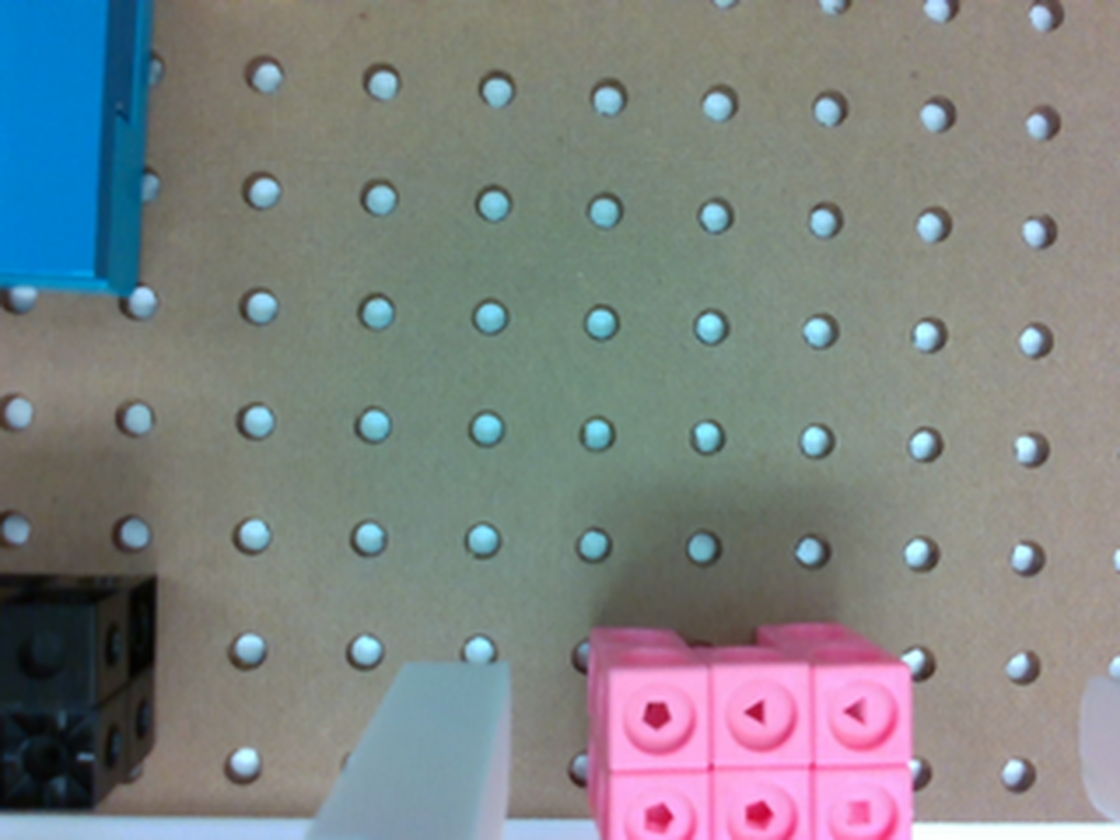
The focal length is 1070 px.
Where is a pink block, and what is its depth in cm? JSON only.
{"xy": [866, 803], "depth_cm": 21.2}
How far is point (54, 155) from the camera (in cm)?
20.4
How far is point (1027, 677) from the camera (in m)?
0.25
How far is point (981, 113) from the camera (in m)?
0.25
